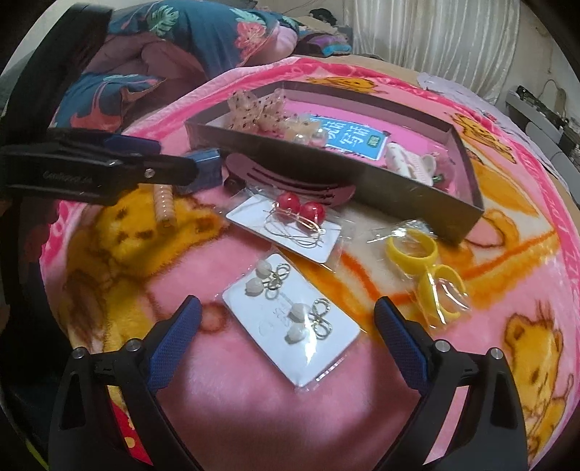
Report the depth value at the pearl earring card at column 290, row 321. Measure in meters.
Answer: 0.099
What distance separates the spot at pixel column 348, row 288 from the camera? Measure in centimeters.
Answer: 12.3
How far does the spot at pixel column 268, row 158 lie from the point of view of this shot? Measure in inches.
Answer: 7.2
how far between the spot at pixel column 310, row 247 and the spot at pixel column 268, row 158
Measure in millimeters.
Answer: 95
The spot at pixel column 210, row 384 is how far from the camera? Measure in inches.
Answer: 3.6
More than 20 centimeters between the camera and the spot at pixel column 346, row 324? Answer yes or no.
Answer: no
